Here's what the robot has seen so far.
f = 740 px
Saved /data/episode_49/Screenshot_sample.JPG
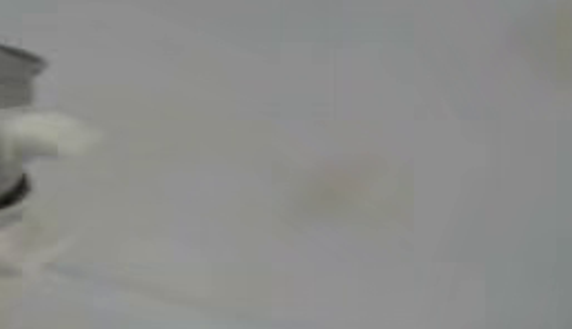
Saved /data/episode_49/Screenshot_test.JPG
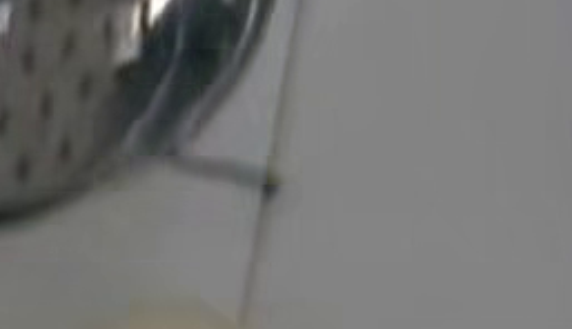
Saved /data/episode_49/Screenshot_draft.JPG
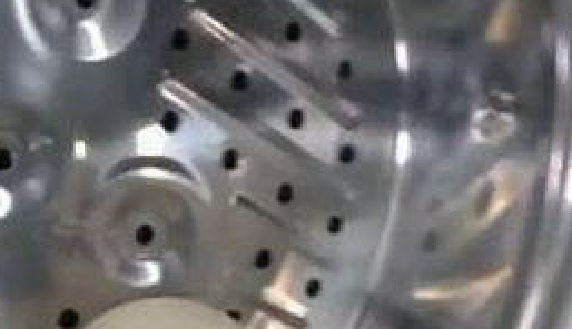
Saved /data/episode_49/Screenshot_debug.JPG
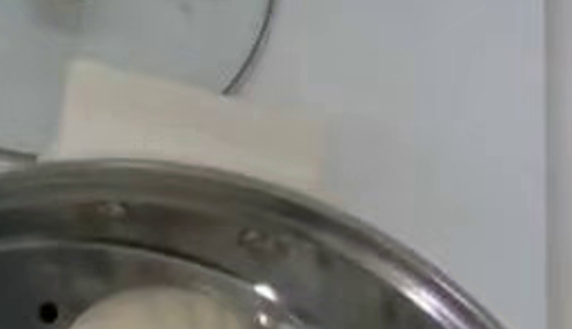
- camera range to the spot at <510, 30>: 562 millimeters
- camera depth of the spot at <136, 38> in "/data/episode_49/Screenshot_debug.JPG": 425 millimeters
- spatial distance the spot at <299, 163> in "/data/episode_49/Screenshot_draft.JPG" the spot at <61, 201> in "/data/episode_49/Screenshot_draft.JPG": 82 millimeters
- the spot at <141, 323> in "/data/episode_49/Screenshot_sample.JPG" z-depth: 679 millimeters
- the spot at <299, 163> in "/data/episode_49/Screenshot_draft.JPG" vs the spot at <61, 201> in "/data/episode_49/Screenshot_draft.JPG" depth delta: 41 millimeters
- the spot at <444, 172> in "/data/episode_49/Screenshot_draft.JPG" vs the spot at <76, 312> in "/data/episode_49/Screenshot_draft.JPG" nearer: the spot at <76, 312> in "/data/episode_49/Screenshot_draft.JPG"
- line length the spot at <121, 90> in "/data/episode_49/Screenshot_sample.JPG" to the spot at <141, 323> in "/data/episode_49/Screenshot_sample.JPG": 220 millimeters
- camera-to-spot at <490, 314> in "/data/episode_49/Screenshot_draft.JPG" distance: 231 millimeters
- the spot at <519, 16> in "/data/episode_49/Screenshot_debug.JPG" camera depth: 570 millimeters
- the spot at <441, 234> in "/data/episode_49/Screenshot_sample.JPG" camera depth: 702 millimeters
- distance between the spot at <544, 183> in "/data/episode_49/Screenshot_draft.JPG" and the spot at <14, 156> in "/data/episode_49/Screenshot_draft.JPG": 153 millimeters
